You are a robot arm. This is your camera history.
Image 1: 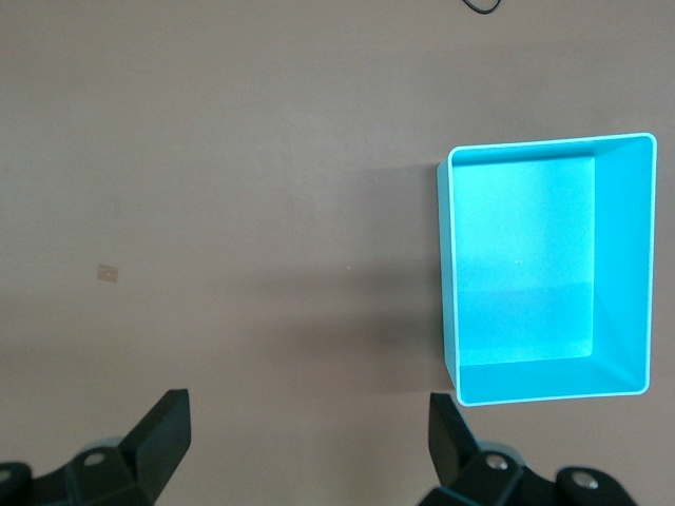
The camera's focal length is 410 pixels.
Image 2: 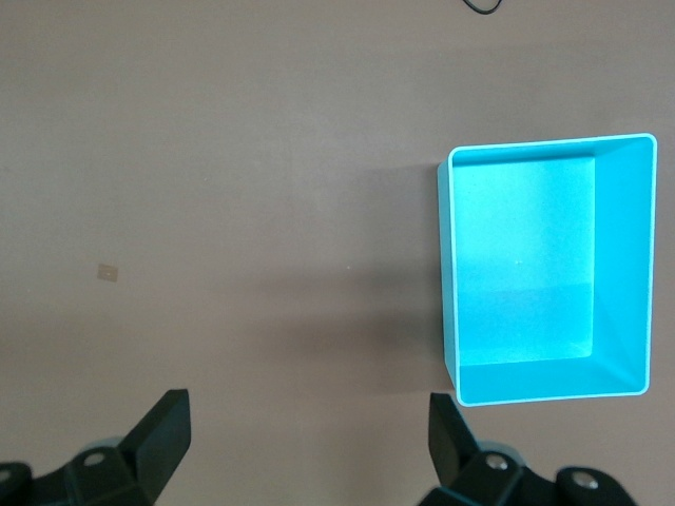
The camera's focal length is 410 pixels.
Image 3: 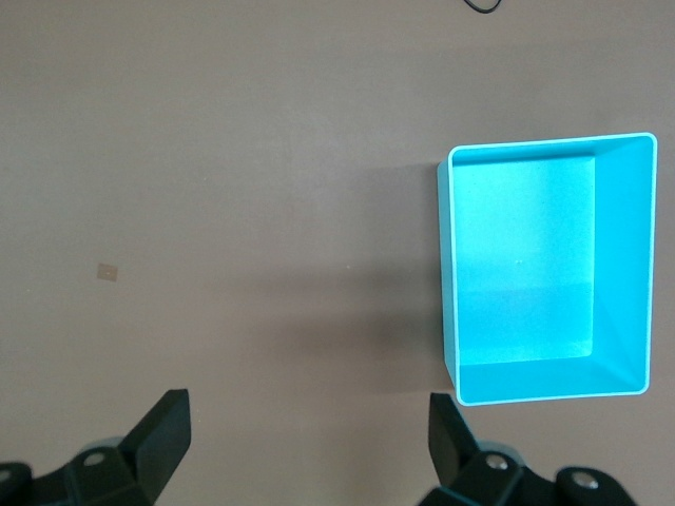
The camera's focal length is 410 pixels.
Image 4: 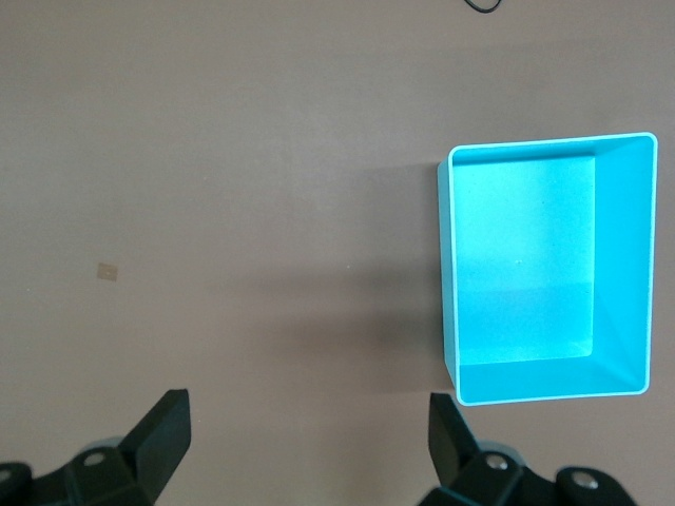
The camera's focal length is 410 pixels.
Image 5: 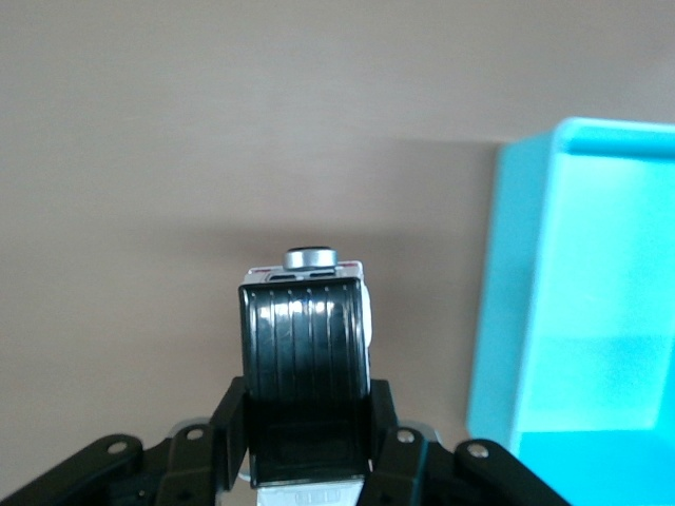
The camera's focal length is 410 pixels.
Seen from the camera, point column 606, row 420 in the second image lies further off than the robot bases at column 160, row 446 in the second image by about 48.5 cm.
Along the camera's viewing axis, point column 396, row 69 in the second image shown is 55.3 cm out.
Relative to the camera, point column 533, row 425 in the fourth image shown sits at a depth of 61.2 cm.
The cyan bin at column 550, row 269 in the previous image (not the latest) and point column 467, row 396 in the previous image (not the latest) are 22.3 cm apart.
